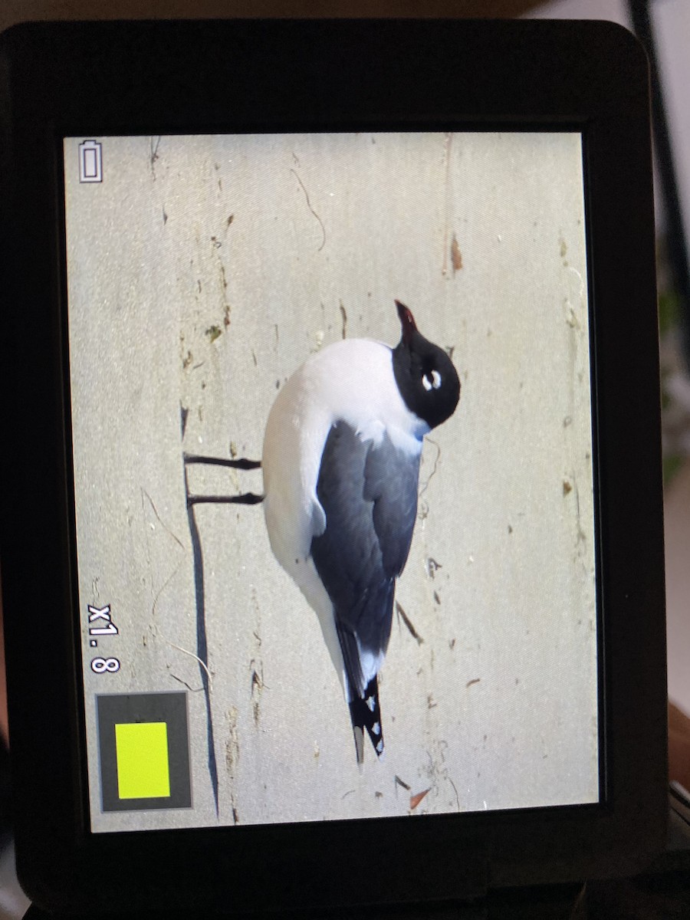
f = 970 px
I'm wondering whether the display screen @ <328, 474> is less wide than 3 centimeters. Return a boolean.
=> False
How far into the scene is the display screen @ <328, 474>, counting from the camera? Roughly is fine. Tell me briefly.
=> The z-distance from the camera to the display screen @ <328, 474> is 3 inches.
